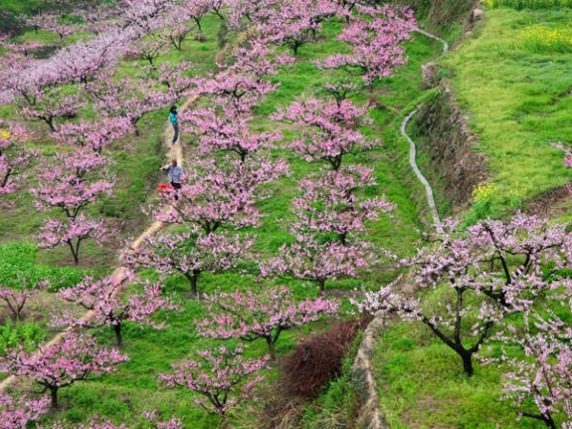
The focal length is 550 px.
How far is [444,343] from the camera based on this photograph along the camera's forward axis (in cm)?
1449

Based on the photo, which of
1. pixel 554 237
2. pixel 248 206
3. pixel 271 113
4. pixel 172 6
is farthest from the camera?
pixel 172 6

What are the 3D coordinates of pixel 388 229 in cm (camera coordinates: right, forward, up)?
(486, 2599, -71)

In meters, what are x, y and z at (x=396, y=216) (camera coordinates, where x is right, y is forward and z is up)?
(5.40, 26.79, -0.10)

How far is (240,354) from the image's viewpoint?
795 inches

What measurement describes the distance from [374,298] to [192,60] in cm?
4313

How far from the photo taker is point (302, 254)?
2311cm

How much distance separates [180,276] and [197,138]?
14154 mm

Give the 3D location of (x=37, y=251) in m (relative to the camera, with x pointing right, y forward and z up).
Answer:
(-12.87, 28.27, -1.90)

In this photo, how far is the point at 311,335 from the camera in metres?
19.1

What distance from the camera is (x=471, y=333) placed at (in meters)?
14.6

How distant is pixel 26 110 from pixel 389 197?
29.4 metres

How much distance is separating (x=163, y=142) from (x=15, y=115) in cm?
1512

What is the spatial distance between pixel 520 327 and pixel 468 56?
967 inches

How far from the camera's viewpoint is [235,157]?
33455 mm

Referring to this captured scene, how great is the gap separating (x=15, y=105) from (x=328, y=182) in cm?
3135

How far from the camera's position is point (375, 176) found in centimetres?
3001

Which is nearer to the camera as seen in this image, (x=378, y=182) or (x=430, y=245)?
(x=430, y=245)

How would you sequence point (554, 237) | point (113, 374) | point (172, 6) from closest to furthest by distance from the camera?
point (554, 237) < point (113, 374) < point (172, 6)

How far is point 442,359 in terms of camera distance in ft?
45.6

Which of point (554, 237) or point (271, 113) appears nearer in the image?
point (554, 237)

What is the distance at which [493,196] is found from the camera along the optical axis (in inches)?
839

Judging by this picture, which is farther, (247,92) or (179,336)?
(247,92)
